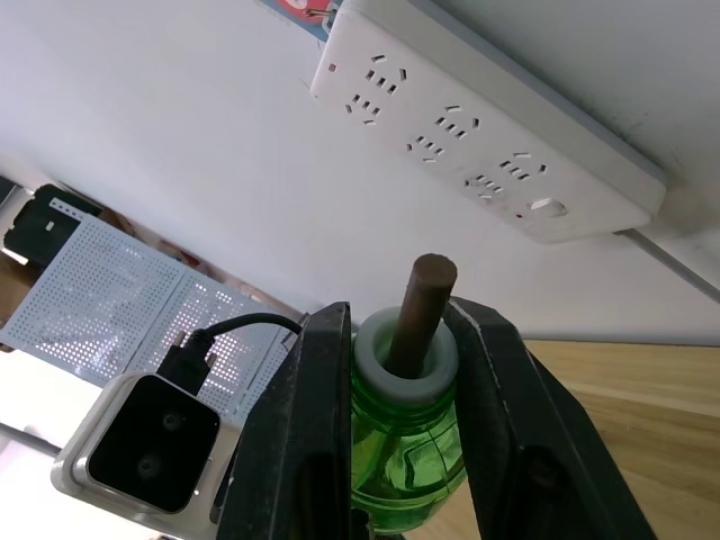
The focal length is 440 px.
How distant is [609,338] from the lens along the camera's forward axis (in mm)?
417

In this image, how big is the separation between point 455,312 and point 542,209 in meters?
0.169

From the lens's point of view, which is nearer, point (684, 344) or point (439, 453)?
point (439, 453)

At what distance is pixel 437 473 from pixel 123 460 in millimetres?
118

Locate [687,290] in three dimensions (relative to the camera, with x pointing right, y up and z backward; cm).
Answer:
(21.2, -1.4, -28.1)

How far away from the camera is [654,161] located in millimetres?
204

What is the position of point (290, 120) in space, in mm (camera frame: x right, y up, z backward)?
(-53, 113, -336)

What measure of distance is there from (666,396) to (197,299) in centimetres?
121.3

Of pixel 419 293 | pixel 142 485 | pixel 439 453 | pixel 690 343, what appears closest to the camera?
pixel 419 293

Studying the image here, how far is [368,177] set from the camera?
1.174 ft

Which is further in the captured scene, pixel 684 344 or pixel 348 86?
pixel 684 344

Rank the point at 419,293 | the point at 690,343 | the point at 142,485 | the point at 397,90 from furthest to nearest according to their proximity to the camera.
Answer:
the point at 690,343, the point at 397,90, the point at 142,485, the point at 419,293

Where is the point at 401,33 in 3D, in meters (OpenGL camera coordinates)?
(0.016, 0.095, -0.175)

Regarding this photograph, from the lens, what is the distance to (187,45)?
0.311 meters

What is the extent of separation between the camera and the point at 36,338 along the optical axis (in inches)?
45.35

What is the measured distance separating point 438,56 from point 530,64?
0.045 metres

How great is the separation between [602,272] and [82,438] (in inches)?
12.59

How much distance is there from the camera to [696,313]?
0.301 m

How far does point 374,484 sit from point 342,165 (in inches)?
11.69

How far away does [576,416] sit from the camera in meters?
0.065

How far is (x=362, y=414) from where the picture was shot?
0.085 meters

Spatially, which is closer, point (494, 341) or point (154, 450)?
point (494, 341)

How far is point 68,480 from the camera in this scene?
0.474ft
